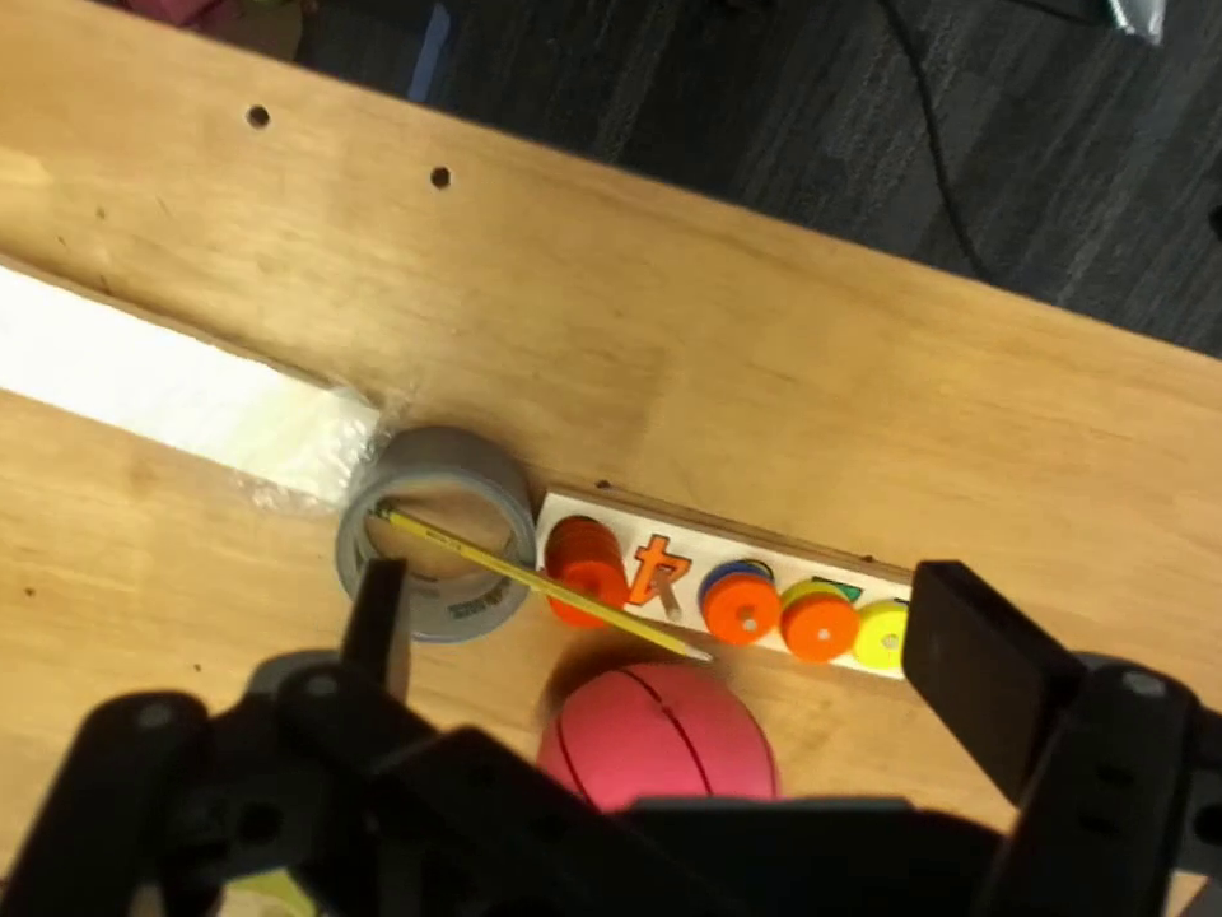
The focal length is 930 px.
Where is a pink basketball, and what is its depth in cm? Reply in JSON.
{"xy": [653, 734], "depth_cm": 41.7}
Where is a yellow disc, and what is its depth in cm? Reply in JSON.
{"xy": [880, 641], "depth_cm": 47.1}
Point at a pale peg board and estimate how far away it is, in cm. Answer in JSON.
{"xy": [704, 545], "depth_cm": 46.6}
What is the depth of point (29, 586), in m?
0.481
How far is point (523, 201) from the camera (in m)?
0.414
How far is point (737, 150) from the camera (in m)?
1.317
